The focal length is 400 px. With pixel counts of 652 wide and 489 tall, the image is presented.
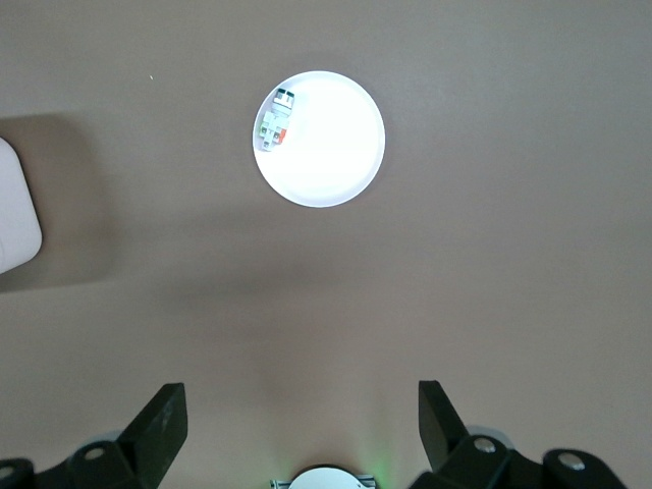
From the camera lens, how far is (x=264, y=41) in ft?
1.76

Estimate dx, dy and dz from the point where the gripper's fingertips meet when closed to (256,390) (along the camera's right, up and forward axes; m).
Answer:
(-0.111, -0.185, 0.502)

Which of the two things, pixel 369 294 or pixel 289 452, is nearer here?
pixel 369 294

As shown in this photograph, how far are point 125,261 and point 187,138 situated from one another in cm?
21.9

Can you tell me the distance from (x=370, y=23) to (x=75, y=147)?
45.8cm

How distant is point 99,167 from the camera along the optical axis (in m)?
0.58

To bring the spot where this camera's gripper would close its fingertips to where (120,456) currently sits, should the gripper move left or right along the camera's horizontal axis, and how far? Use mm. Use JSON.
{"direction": "left", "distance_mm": 44}

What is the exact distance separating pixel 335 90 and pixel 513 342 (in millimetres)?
481

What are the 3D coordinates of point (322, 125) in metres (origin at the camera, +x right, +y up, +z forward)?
(-0.008, 0.171, 0.559)

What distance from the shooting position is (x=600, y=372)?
0.64m

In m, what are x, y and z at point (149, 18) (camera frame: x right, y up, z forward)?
(-0.244, 0.310, 0.532)

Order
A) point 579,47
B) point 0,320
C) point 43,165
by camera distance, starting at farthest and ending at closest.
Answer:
point 0,320
point 43,165
point 579,47

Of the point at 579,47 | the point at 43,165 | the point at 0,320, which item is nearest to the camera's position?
the point at 579,47

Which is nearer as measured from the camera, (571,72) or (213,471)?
(571,72)

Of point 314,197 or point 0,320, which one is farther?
point 0,320

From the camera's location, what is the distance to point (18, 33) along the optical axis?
540 mm

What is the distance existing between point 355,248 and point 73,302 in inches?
18.27

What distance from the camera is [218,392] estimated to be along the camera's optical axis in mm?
669

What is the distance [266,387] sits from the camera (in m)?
0.66

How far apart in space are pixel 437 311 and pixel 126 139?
0.54 m

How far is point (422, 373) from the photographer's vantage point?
65.1cm

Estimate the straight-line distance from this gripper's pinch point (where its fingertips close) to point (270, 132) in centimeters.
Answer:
42.7

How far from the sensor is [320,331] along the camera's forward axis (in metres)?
0.64

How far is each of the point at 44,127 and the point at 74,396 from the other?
1.470 ft

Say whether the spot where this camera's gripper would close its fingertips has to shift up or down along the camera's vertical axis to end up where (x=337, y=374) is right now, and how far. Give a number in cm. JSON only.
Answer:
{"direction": "down", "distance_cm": 15.4}

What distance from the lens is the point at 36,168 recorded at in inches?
23.00

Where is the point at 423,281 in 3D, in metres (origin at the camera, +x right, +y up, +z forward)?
(0.148, -0.055, 0.613)
